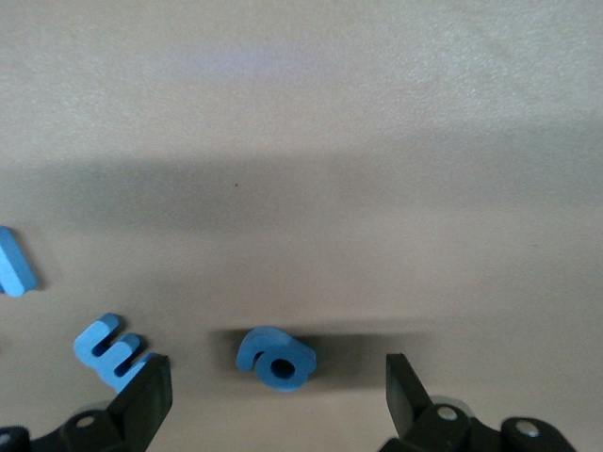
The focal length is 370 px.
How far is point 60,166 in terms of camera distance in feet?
0.495

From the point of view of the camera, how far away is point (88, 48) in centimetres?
13.9

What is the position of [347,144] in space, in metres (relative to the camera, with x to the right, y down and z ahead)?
(0.017, -0.033, 0.143)

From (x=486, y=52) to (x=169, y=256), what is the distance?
0.150 m

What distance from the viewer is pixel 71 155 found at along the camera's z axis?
15.0 centimetres

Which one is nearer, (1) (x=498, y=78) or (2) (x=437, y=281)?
(1) (x=498, y=78)

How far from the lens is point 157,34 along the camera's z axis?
136 mm

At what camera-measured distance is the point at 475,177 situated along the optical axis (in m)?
0.143

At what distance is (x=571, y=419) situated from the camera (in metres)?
0.170

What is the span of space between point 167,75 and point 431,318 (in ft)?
0.486

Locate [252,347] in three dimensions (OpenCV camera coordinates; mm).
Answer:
(-23, 53, 160)

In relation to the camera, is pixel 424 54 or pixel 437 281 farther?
pixel 437 281

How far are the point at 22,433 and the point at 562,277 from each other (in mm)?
196

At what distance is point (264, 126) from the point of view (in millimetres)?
143

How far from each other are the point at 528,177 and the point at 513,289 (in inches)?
1.88

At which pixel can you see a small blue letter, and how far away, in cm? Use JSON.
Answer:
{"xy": [277, 358], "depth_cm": 16.0}

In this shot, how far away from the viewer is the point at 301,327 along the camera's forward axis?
16.4 centimetres
